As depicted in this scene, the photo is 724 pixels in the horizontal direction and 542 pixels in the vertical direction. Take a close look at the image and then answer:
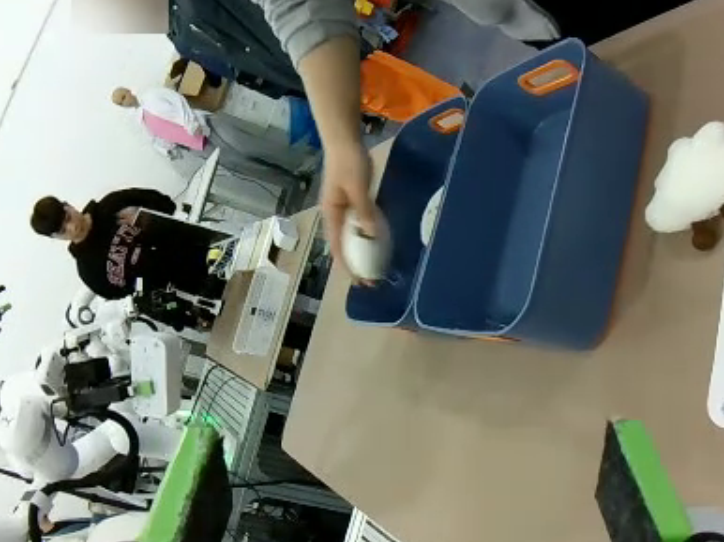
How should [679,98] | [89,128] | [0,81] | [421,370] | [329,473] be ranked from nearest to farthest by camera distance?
[679,98], [421,370], [329,473], [0,81], [89,128]

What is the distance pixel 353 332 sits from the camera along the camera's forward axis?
3.543 ft

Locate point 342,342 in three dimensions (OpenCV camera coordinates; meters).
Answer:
(-0.033, 0.117, 1.114)

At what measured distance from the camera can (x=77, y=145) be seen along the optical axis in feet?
16.805

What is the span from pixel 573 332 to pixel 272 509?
8.433 ft

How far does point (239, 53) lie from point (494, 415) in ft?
6.005

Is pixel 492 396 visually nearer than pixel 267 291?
Yes

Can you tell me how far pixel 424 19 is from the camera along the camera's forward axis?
4.216 meters

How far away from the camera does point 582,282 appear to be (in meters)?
0.537

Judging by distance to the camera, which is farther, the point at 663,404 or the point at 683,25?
the point at 683,25

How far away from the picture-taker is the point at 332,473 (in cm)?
98.2

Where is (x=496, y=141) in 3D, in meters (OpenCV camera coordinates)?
(0.147, -0.142, 0.728)

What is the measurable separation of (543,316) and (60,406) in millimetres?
920

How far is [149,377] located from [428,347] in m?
0.523

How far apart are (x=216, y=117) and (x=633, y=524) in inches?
221.50

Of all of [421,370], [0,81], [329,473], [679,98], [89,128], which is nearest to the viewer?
[679,98]

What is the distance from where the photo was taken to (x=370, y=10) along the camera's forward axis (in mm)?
4202

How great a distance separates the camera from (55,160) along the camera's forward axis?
4996 millimetres

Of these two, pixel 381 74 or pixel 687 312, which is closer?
pixel 687 312

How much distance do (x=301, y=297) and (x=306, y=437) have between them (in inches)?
43.39

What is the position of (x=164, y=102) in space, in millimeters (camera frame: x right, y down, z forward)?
(-1673, -1407, 5442)

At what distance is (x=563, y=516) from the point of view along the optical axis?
20.89 inches

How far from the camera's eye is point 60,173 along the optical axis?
501.1cm
